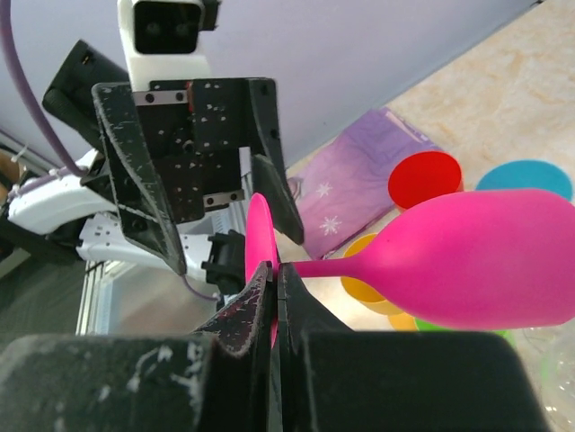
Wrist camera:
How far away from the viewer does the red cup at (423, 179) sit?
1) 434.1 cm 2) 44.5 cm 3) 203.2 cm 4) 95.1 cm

2

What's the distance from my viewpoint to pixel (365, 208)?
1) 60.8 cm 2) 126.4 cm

1

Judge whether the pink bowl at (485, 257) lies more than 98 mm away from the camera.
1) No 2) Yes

2

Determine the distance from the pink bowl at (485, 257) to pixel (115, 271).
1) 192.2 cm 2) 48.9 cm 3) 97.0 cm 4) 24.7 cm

3

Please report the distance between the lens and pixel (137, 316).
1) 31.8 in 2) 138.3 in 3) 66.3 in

1

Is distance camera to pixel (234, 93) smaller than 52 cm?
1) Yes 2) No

1

